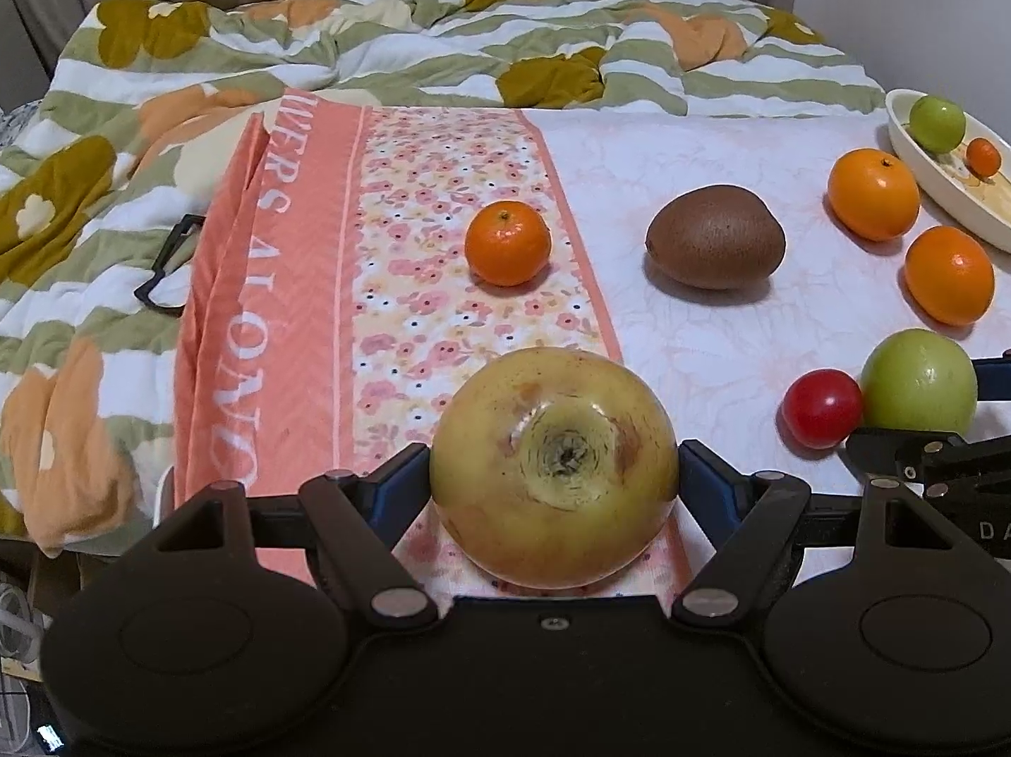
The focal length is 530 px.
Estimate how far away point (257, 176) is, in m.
0.254
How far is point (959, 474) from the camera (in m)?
0.122
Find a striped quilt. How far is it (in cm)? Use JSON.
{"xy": [128, 144], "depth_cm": 54.6}
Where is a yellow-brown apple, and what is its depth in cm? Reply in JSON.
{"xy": [555, 459], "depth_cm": 12.0}
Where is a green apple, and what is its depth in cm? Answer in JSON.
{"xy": [916, 380], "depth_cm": 16.4}
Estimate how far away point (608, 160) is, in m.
0.296
